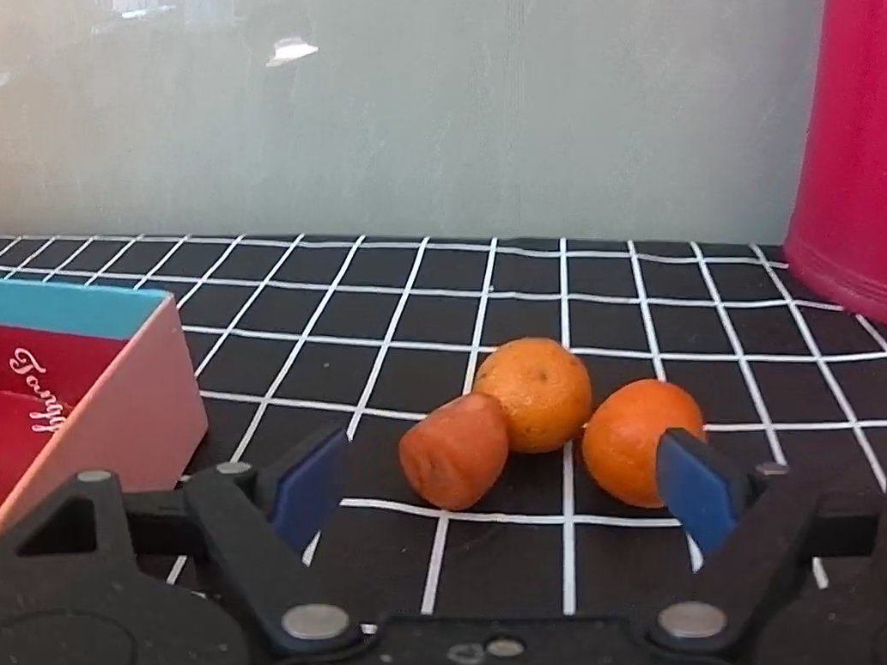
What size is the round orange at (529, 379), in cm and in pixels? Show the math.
True span ~ 3.8 cm
Endpoints: (506, 343), (569, 440)
Apparent span = sqrt((569 - 506)**2 + (440 - 343)**2) = 116 px
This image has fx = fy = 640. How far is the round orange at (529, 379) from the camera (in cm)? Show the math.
Distance from the camera = focal length * true span / apparent span = 640 * 3.8 / 116 = 21.0 cm
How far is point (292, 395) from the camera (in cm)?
23.9
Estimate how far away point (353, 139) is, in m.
0.383
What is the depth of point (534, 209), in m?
0.398
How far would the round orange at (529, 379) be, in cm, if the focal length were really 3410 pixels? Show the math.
Distance from the camera = focal length * true span / apparent span = 3410 * 3.8 / 116 = 111.7 cm
